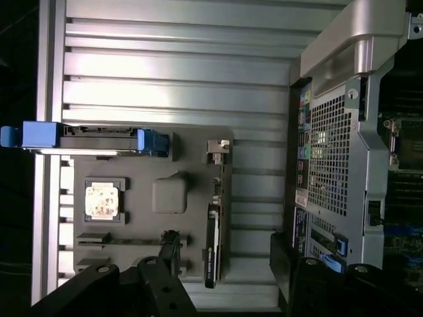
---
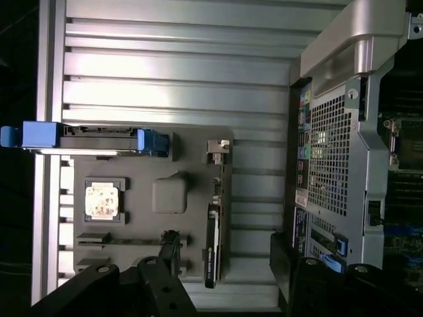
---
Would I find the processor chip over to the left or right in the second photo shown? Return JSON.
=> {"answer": "left"}
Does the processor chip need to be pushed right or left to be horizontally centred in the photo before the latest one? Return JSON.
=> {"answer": "right"}
